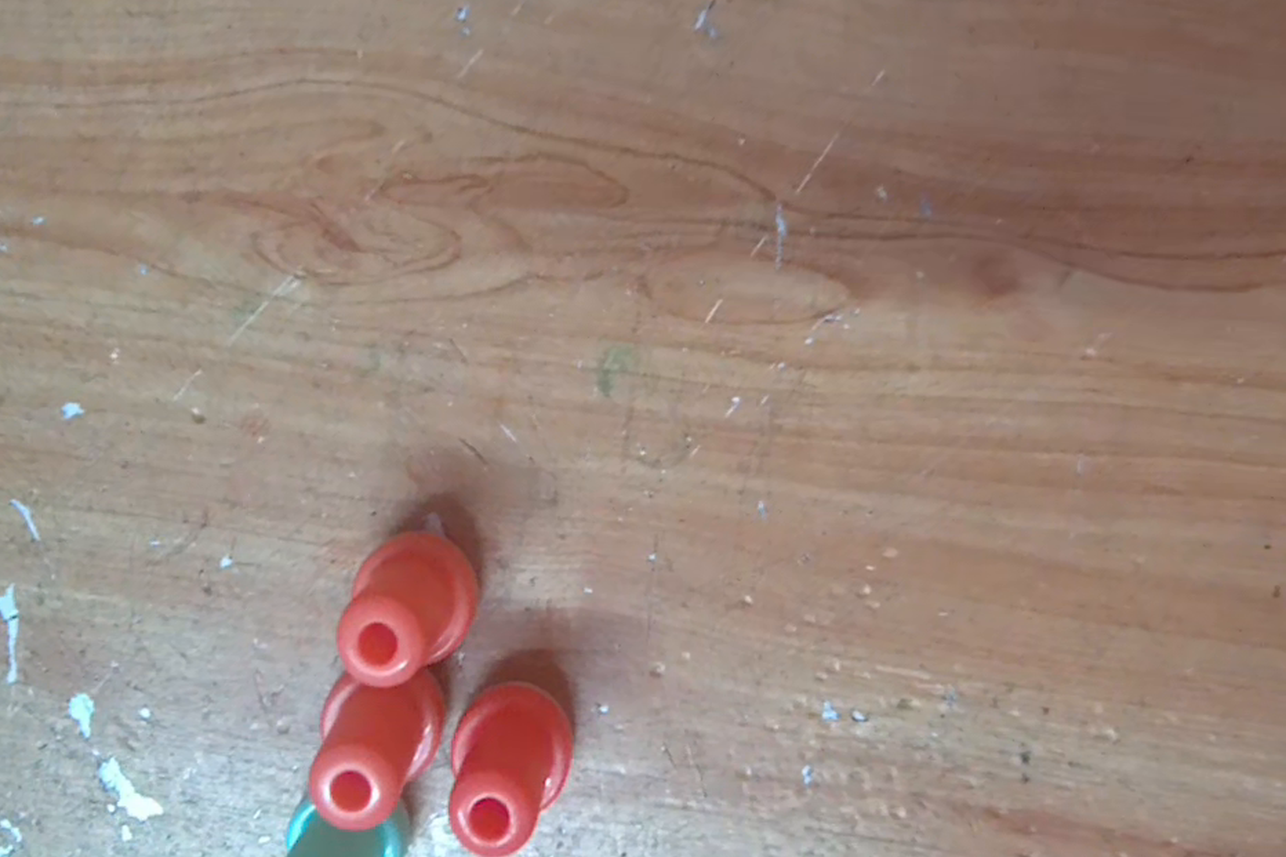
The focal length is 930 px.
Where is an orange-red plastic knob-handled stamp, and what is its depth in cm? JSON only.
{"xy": [516, 739], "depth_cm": 19.2}
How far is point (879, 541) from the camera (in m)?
0.205
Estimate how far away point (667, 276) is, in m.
0.202
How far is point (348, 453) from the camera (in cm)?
20.9
